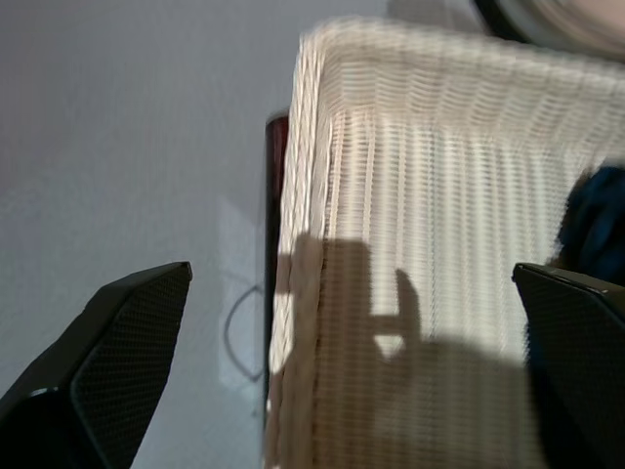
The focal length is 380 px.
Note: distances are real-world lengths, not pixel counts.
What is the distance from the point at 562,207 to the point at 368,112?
0.514 ft

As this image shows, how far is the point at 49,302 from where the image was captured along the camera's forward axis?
1.939 feet

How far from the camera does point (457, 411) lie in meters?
0.238

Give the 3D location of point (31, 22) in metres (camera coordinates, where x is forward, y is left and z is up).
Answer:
(0.696, 0.512, 0.397)

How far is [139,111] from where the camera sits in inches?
25.56

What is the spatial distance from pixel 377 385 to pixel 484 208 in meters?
0.142

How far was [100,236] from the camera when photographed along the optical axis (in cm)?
60.9

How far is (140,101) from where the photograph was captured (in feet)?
2.143

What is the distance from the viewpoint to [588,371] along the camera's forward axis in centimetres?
7.9

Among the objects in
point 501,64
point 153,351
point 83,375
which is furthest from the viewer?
point 501,64

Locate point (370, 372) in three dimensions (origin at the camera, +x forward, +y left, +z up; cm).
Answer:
(24.1, -3.8, -8.5)

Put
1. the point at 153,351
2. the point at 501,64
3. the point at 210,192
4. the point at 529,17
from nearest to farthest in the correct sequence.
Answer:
the point at 153,351, the point at 501,64, the point at 529,17, the point at 210,192

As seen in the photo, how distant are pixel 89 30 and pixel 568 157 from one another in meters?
0.786

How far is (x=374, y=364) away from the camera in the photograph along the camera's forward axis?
0.242 meters

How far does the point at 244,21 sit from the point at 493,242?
2.013ft

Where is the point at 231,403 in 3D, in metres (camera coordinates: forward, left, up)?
(0.559, 0.115, -0.242)

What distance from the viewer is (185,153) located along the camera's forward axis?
2.068 feet

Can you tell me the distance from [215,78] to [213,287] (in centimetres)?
35.7

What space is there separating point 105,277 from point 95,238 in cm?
6.6

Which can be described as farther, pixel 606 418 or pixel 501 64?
pixel 501 64

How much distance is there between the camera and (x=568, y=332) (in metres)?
0.085

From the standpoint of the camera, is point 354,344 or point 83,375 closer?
point 83,375
